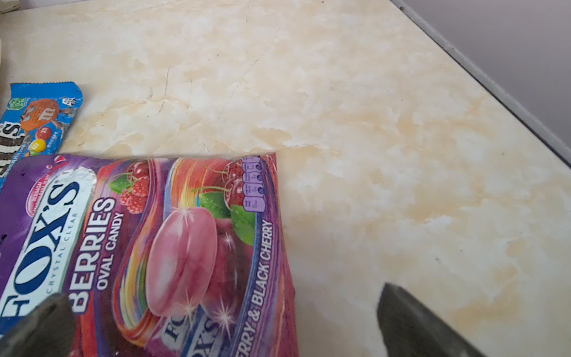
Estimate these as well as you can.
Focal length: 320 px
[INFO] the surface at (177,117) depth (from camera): 23 centimetres
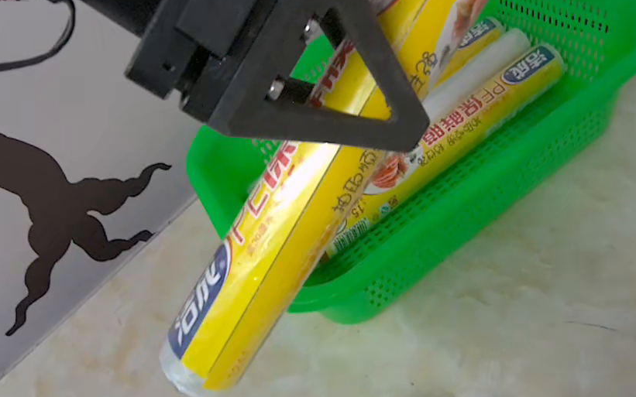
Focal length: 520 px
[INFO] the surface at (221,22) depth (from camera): 15 centimetres
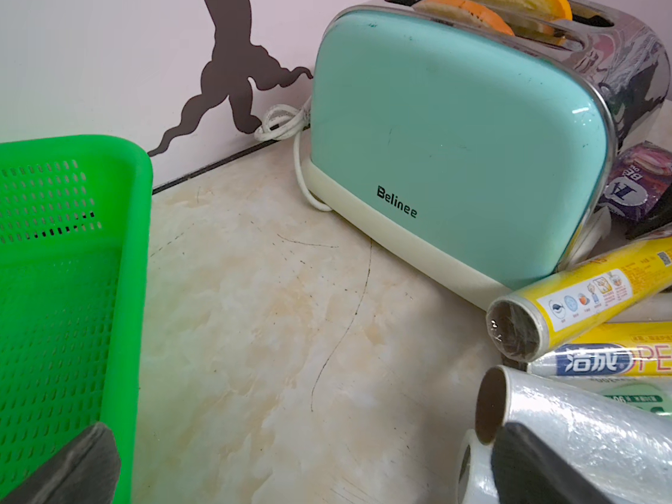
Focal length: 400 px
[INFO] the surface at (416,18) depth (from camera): 29 centimetres
